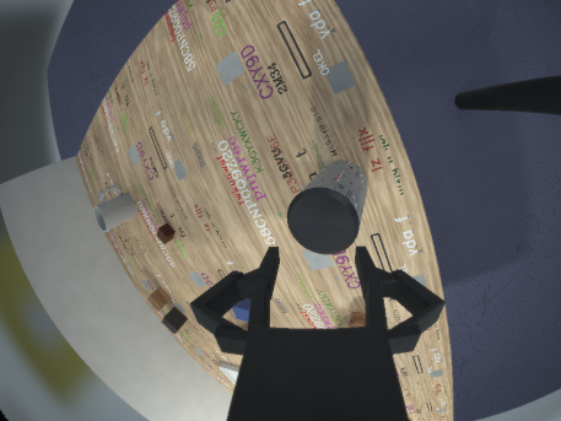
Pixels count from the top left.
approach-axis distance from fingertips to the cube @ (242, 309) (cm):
17.6
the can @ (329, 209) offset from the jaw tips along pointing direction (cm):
4.3
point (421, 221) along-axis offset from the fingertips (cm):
13.4
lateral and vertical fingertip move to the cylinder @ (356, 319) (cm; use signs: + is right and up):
[7.0, -23.0]
